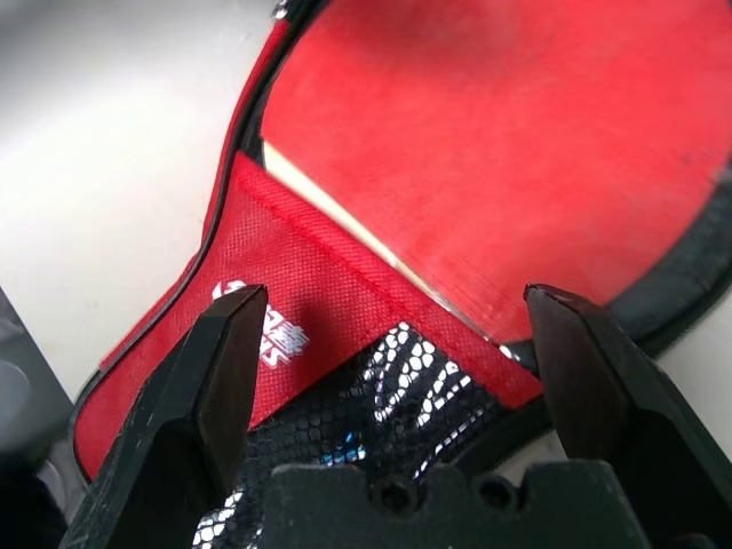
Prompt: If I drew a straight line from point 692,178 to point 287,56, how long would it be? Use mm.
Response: 139 millimetres

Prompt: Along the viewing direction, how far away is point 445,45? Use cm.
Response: 15.5 centimetres

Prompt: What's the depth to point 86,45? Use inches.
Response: 7.5 inches

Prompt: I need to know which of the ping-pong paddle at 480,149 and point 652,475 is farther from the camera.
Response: the ping-pong paddle at 480,149

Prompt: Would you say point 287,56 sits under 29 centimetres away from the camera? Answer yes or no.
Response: yes

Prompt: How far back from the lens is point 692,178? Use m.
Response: 0.130 metres

